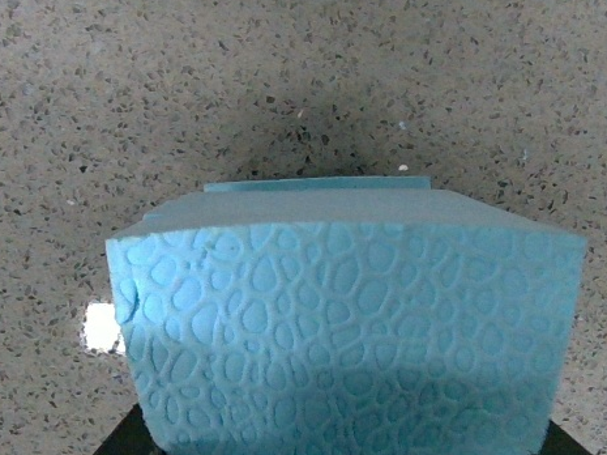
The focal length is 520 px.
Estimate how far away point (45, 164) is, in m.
0.186
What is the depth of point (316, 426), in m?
0.070
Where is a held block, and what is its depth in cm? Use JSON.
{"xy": [346, 377], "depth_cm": 6.9}
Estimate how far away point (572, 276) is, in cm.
6.6
